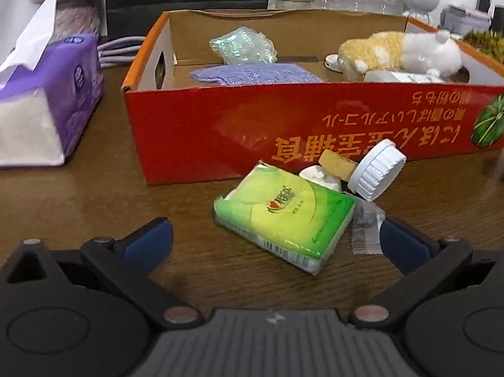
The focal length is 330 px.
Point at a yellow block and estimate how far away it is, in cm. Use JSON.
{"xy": [335, 161], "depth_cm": 21.0}
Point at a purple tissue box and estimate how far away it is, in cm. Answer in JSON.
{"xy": [29, 109], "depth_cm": 18.5}
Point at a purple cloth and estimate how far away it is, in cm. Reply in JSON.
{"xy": [252, 74], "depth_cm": 25.1}
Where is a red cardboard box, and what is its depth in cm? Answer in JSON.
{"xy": [208, 127], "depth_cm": 18.8}
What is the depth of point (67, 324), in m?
0.047
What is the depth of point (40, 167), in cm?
21.4
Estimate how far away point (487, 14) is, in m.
0.672
